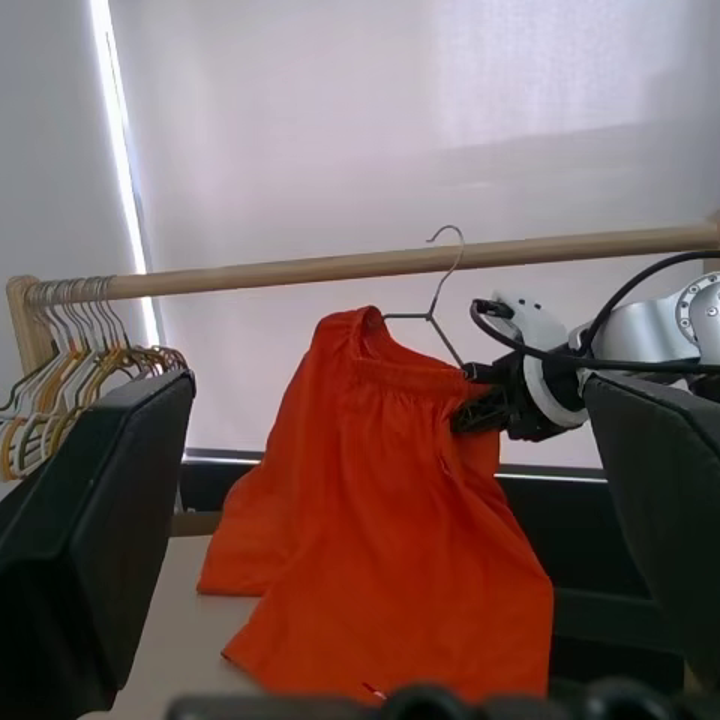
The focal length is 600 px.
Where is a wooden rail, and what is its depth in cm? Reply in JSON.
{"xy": [393, 264], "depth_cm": 65.8}
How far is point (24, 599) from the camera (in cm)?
6.1
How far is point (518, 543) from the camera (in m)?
0.526
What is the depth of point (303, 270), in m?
0.705
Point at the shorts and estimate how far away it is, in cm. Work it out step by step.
Position in the image: (378, 510)
Endpoints: (370, 306), (376, 692)
Size in pixels = √((376 − 370)² + (692 − 306)²) = 386 px
True size ≈ 37.8 cm
Depth = focal length × true size ÷ size in pixels = 600 × 37.8 ÷ 386 = 58.8 cm
